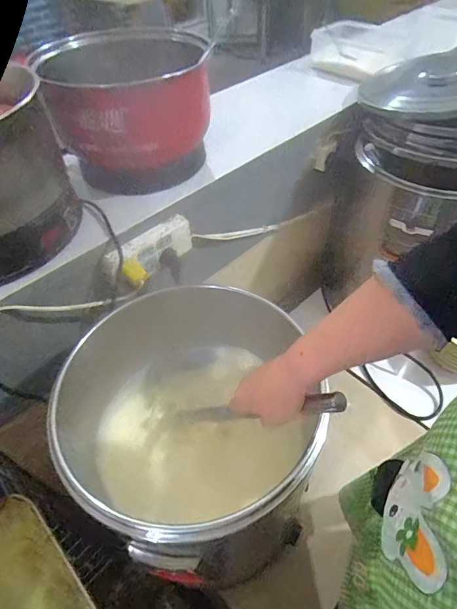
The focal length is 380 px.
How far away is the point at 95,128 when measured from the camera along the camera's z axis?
2.042ft

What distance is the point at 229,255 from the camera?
1093mm

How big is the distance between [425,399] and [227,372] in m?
0.605

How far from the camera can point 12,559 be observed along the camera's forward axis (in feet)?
1.757

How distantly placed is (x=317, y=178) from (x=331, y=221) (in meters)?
0.141

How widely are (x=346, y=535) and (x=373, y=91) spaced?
110.1 centimetres

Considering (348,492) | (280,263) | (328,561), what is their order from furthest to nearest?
1. (280,263)
2. (328,561)
3. (348,492)

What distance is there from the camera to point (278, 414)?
43.2 centimetres

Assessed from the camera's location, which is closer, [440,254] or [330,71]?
[440,254]

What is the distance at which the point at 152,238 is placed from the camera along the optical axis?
2.241 ft

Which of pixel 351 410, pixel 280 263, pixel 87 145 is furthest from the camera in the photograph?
pixel 280 263

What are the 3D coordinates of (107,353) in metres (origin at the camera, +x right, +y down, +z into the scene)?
(-0.235, 0.095, 0.738)

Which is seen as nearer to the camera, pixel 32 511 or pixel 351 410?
pixel 32 511

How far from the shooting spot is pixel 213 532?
407 millimetres

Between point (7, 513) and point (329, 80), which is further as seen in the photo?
point (329, 80)

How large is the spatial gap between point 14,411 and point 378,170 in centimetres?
89.1

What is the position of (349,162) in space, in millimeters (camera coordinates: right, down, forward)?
(311, -367, 984)

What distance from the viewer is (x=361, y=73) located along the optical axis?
102.8 cm

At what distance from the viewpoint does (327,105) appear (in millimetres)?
1142

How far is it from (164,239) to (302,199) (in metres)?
0.503

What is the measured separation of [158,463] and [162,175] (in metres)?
0.513

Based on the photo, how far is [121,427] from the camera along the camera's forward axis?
68.2 centimetres

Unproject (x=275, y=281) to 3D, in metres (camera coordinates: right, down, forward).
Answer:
(0.135, -0.065, 1.101)
